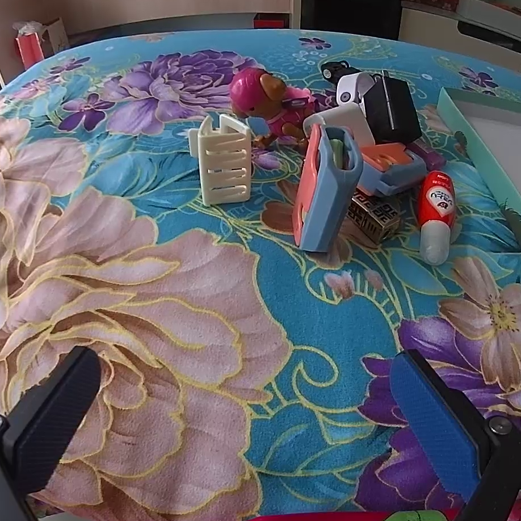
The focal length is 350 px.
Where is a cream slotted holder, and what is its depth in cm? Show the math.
Location: (222, 150)
Edges: (198, 161), (250, 156)
Span in the image = sqrt((250 - 198)^2 + (161 - 156)^2) = 52 px
Actual span: about 3.1 cm
Depth = focal length * actual span / span in the image = 350 * 3.1 / 52 = 20.9 cm
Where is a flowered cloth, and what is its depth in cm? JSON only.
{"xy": [58, 225], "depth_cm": 22.0}
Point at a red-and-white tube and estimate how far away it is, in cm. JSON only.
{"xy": [436, 197], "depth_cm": 20.0}
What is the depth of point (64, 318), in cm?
17.7
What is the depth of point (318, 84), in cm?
34.1
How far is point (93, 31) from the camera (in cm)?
135.5
